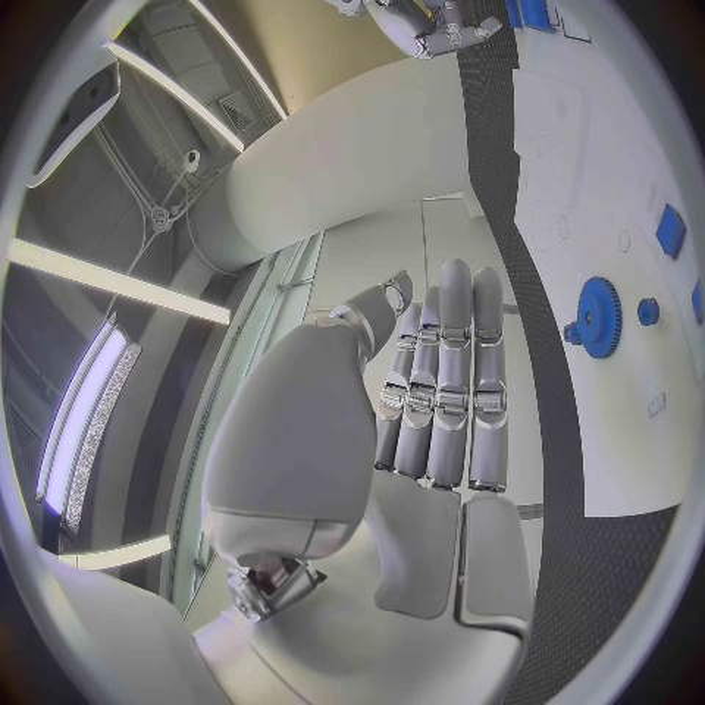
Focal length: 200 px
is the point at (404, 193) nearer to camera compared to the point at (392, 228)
yes
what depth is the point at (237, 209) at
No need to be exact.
115 cm
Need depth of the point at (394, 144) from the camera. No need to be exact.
79 cm
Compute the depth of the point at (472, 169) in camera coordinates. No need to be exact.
49 cm
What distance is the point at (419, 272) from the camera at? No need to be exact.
118 cm
